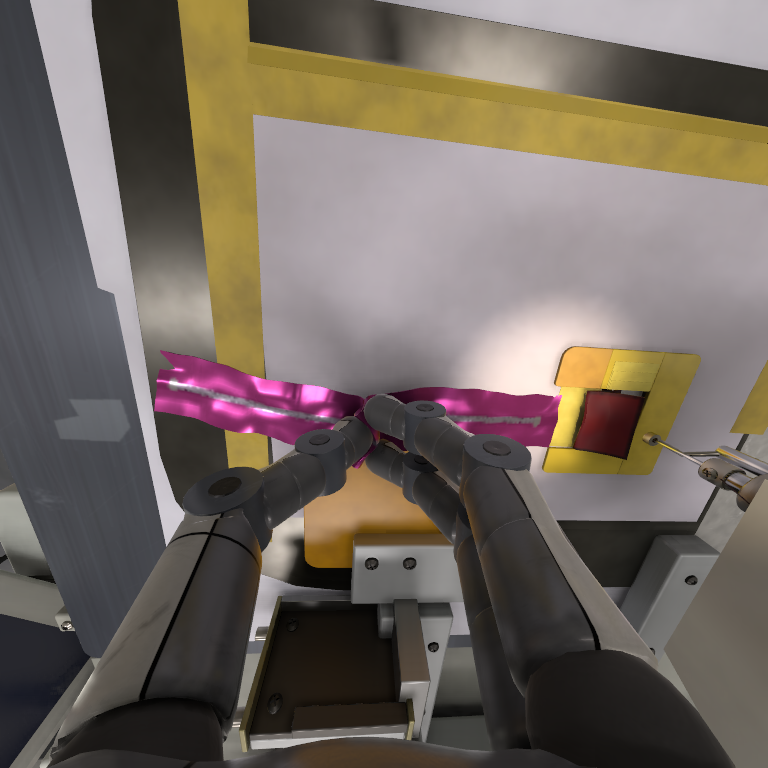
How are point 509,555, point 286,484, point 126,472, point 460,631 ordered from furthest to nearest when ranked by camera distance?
1. point 460,631
2. point 126,472
3. point 286,484
4. point 509,555

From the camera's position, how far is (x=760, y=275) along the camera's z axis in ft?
0.427

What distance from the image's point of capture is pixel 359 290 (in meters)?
0.121

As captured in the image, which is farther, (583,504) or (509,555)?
(583,504)

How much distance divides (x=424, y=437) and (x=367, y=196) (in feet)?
0.322

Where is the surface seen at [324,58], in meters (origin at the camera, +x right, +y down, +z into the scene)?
(-0.021, -0.115, 0.096)

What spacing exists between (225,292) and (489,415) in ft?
0.452

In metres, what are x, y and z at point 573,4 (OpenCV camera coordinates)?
(0.068, -0.136, 0.097)

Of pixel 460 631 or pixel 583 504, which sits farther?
pixel 460 631

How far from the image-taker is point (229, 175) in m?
0.105

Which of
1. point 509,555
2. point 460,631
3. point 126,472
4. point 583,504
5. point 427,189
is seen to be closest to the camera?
point 509,555

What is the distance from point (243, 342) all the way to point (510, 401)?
13.3cm

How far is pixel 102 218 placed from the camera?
108mm

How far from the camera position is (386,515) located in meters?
0.159

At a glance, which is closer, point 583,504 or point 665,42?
point 665,42

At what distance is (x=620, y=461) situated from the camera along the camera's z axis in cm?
15.7

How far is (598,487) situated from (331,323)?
183 mm

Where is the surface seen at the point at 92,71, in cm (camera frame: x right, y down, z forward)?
(-10.2, -10.9, 9.5)

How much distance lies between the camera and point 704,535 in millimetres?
183

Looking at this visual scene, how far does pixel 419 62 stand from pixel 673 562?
29.0 cm

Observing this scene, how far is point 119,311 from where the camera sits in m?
0.119

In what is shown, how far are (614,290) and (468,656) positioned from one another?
0.934ft

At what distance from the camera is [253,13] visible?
0.301 ft
